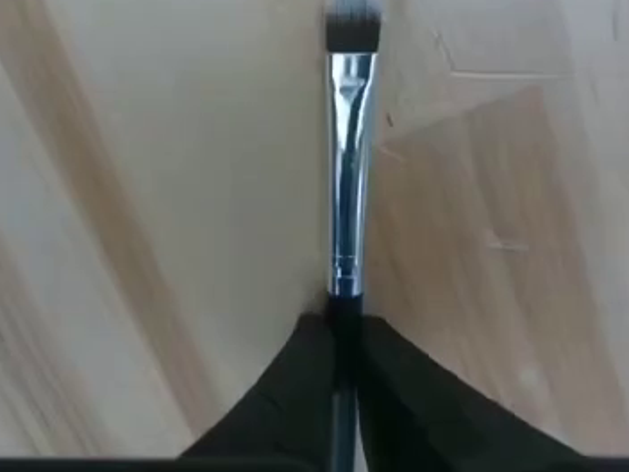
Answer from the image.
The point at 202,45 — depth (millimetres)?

Approximately 71 millimetres

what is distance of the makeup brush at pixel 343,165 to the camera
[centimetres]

Approximately 7.7 centimetres

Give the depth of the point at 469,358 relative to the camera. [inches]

Approximately 3.5 inches

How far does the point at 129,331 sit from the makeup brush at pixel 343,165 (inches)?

Approximately 1.5 inches

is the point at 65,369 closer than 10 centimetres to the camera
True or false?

True

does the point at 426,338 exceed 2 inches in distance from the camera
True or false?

True

